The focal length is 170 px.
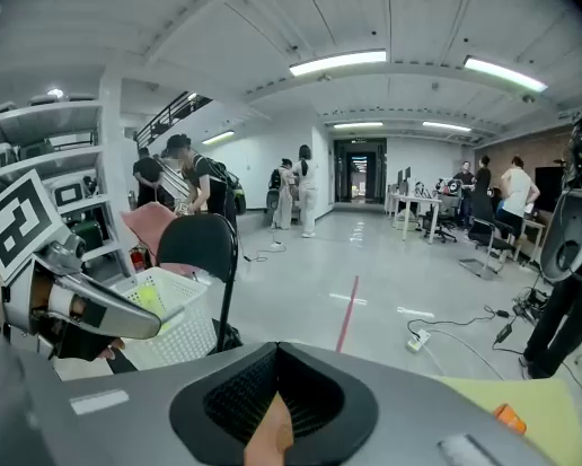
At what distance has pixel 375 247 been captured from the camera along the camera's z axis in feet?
7.79

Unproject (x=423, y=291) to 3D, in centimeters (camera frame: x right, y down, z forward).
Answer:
(120.2, 48.4, 127.0)

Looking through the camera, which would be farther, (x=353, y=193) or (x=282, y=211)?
(x=353, y=193)

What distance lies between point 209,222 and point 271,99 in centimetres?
393.5

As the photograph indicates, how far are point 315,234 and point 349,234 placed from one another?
2.044 ft

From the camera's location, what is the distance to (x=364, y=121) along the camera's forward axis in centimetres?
388.3

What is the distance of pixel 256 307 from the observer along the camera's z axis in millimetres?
1218

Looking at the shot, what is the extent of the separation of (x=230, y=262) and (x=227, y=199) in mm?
1368

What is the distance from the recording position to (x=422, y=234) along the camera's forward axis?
3037mm

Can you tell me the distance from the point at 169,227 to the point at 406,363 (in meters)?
1.32

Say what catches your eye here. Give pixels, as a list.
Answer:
- orange box (512, 419)

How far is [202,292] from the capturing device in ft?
1.20

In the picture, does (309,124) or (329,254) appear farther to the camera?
(309,124)

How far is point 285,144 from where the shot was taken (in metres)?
4.06

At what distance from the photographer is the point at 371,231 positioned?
10.569 feet

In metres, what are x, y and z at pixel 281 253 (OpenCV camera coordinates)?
(-0.129, 0.276, 2.303)

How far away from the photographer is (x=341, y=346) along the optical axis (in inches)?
32.63

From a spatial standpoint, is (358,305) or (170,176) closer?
(358,305)
